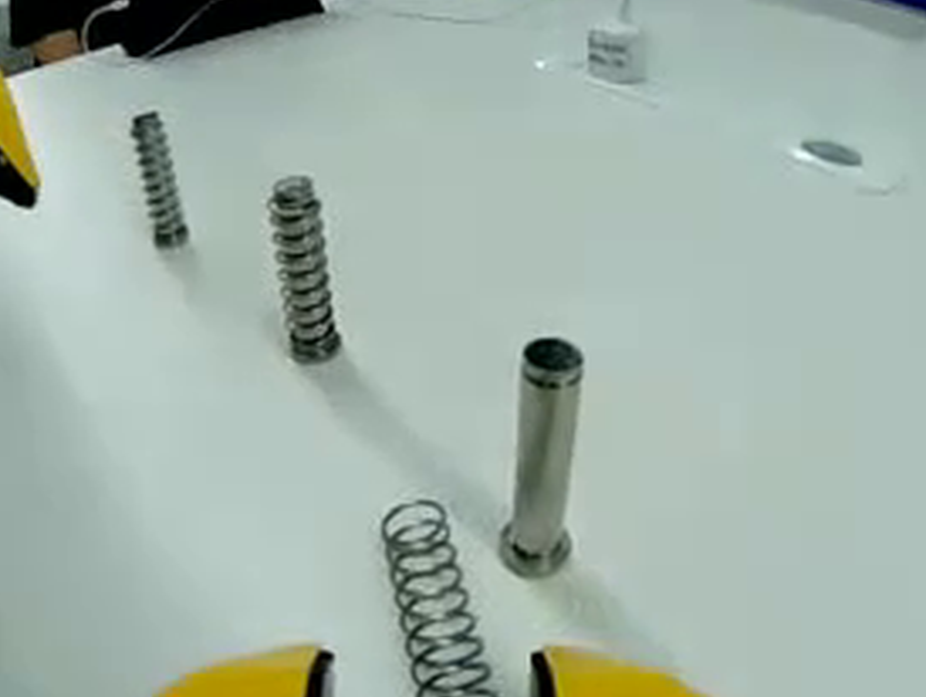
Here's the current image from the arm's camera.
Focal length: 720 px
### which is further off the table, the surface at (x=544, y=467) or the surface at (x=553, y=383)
The surface at (x=553, y=383).

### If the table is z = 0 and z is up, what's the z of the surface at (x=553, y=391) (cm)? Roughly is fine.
5 centimeters.

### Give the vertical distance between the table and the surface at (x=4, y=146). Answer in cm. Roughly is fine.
9 centimeters.

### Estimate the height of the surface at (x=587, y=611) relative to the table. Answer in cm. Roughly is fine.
0 centimeters.

